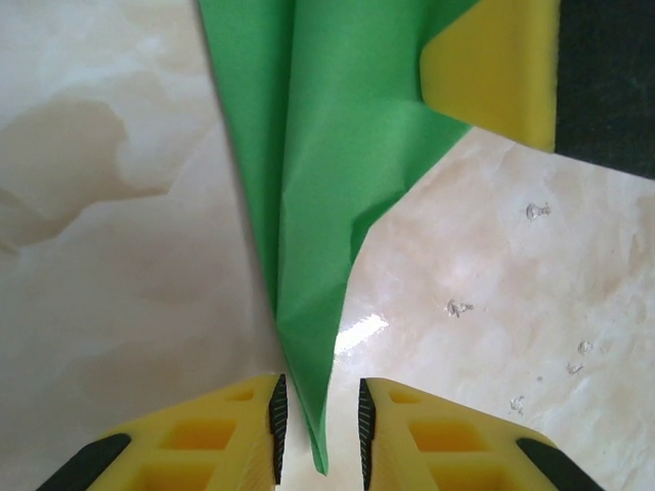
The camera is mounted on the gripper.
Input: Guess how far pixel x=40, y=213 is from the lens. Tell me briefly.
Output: It's about 8.9 cm away.
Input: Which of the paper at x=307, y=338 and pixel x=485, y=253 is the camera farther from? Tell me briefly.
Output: Probably pixel x=485, y=253.
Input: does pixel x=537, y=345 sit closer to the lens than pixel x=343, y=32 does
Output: No.
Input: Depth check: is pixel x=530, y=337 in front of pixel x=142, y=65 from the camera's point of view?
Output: No.
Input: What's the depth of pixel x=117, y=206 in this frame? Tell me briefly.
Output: 9.5 cm, roughly.
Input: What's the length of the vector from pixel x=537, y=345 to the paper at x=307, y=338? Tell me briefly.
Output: It's about 10.9 cm.
